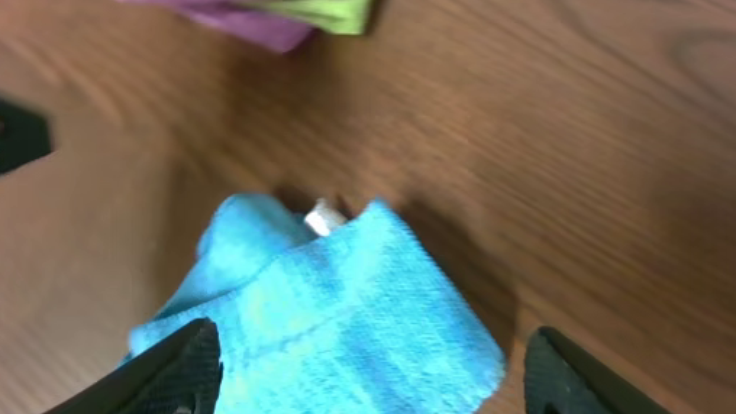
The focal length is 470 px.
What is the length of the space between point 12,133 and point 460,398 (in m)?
0.202

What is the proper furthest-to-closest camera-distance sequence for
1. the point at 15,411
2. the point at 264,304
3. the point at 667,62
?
the point at 667,62, the point at 15,411, the point at 264,304

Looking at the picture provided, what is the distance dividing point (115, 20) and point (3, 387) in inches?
10.14

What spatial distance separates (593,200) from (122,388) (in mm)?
284

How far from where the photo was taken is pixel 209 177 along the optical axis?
1.008 feet

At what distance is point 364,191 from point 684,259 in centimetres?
19.5

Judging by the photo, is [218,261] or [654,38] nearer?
[218,261]

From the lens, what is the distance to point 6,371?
27.7cm

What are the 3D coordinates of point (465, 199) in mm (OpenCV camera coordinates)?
(61, -5, 294)

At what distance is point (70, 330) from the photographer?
28.2 cm

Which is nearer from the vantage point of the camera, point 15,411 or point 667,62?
point 15,411

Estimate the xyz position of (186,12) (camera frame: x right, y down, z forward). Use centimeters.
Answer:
(-13.3, -14.3, 33.7)

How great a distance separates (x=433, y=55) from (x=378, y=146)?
3.15 inches

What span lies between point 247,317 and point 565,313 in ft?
0.581

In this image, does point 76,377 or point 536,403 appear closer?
point 536,403

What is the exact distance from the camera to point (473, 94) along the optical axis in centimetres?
31.5

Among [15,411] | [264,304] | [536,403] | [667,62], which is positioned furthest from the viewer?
[667,62]

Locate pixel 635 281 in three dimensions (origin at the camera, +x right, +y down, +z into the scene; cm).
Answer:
(15.6, 4.3, 27.4)

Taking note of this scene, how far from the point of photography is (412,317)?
0.718ft

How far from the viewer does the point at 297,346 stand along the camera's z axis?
222 millimetres

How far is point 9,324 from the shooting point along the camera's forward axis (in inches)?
11.24

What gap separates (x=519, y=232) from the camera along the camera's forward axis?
0.286 m

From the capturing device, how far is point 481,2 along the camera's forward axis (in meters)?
0.338
